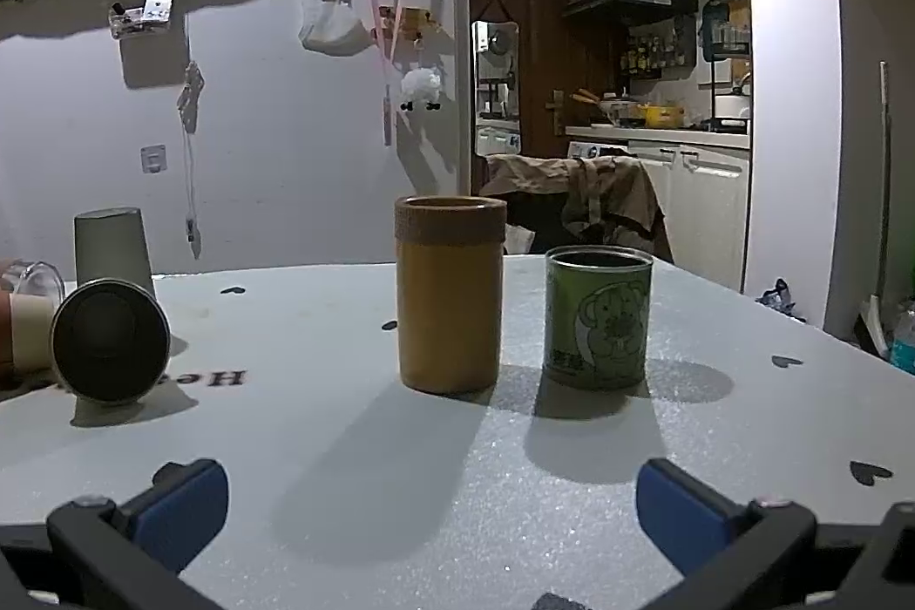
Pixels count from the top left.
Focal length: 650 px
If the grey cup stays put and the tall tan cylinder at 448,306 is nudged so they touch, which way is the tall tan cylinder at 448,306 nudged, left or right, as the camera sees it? left
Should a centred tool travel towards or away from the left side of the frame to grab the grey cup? towards
